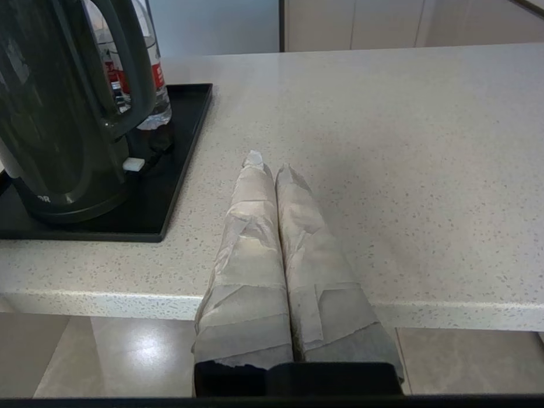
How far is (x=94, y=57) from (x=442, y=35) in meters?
1.812

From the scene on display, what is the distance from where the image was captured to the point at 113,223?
1.279 ft

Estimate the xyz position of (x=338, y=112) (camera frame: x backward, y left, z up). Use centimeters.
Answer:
(-57.1, -9.8, 13.7)

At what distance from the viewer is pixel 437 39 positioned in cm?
181.1

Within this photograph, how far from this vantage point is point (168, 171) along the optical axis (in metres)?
0.458

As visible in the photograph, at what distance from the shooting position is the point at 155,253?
1.200 feet

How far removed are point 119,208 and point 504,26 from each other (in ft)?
4.565

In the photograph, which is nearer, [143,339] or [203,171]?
[203,171]

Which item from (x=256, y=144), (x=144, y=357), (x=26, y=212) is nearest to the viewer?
(x=26, y=212)

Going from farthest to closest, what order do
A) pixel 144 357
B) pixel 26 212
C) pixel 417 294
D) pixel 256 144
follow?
pixel 144 357, pixel 256 144, pixel 26 212, pixel 417 294

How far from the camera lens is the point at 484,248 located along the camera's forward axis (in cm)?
36.8

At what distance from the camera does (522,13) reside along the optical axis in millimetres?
1180

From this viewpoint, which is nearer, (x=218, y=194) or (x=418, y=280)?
(x=418, y=280)

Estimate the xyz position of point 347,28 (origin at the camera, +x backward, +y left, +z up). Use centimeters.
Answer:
(-190.5, -37.4, 88.2)

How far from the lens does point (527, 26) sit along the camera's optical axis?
1.157 metres

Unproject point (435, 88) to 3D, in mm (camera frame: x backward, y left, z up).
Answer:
(-626, -263, 188)

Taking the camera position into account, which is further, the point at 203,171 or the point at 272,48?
the point at 272,48

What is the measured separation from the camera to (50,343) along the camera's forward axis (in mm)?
1100

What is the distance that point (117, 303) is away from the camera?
33.7 cm

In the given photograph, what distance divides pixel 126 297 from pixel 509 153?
1.553ft

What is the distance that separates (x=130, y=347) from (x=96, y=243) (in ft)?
2.843

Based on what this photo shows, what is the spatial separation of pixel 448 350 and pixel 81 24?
4.204ft

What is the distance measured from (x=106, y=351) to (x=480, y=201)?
1.105 metres
